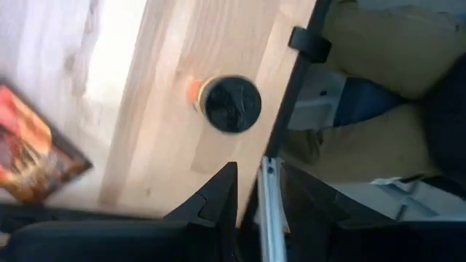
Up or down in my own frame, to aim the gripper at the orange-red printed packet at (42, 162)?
Move down.
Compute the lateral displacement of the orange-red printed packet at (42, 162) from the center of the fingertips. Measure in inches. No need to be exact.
About 8 in to the left, I think.
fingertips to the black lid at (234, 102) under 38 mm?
nope
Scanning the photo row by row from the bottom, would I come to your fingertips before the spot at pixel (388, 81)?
Yep.
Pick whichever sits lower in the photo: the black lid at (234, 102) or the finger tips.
The finger tips are lower in the photo.
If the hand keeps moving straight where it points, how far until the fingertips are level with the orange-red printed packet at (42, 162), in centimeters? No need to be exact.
Close to 12 cm.
